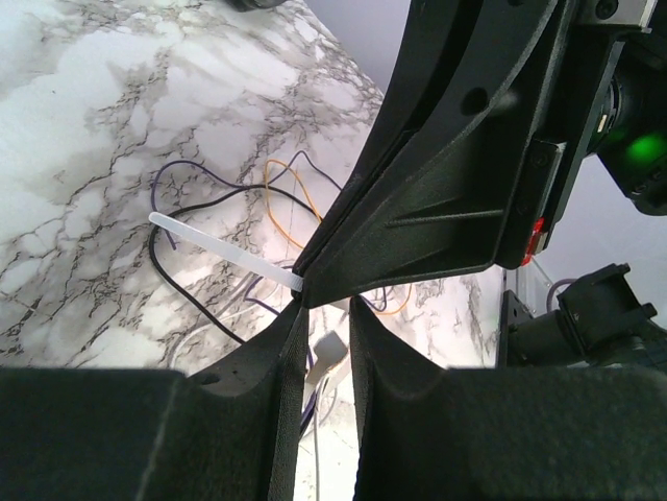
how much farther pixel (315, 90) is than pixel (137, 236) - 25.4 centimeters.
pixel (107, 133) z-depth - 25.1 centimeters.
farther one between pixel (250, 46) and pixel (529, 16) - Pixel (250, 46).
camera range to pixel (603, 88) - 13.7 centimeters.
